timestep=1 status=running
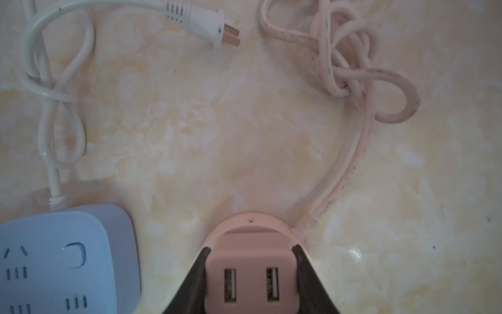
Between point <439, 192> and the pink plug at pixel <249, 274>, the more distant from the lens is point <439, 192>.
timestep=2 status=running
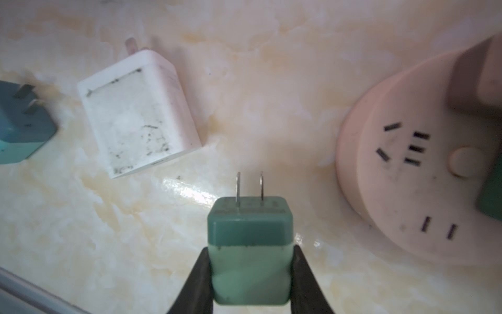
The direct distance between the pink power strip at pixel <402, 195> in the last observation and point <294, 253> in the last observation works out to 6.3 cm.
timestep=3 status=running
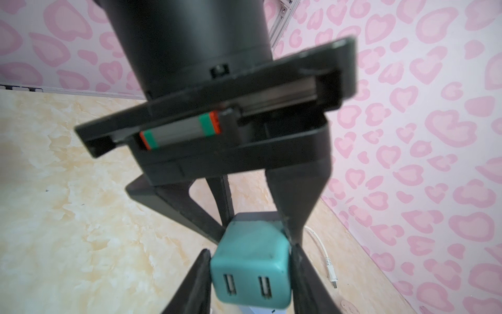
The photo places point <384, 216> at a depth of 53.6 cm.
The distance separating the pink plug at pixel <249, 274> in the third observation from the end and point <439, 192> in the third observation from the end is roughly 17.7 cm.
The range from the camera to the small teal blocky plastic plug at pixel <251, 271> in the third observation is 8.4 cm.
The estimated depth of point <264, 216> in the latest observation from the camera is 12.0 cm.
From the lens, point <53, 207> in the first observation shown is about 13.6 cm away.
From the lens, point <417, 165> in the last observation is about 47.5 cm away.
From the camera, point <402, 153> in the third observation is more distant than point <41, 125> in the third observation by 17.2 cm.
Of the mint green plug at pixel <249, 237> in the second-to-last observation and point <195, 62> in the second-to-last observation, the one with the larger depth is point <195, 62> in the second-to-last observation.
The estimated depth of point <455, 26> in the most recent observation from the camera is 40.2 cm.
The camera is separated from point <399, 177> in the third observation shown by 50.1 cm.
